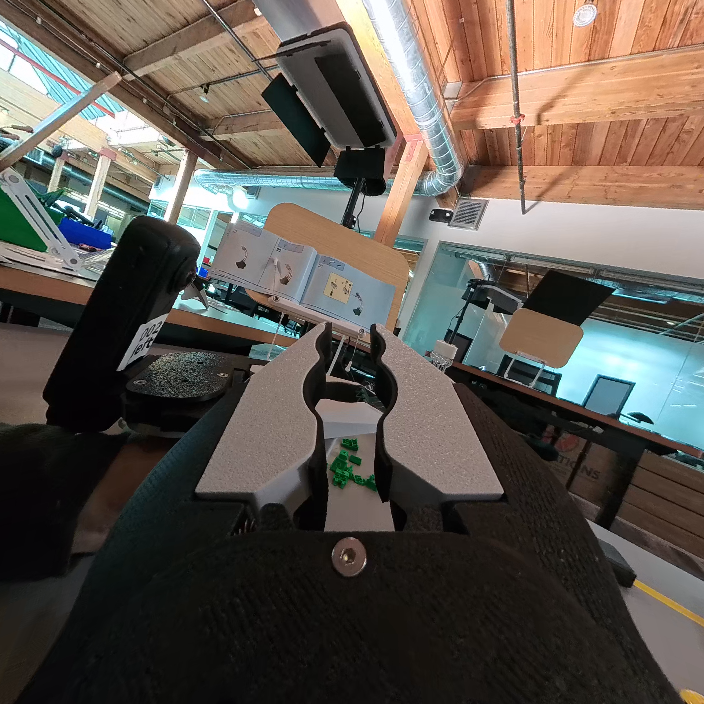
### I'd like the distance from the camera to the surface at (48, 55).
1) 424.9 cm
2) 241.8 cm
1

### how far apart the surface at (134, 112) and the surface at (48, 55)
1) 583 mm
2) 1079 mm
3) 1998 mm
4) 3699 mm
2

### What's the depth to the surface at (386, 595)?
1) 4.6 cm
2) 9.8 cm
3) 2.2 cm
1

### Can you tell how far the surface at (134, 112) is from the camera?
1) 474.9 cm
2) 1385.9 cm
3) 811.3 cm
1

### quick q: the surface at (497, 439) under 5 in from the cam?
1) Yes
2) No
1

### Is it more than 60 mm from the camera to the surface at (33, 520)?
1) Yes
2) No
1

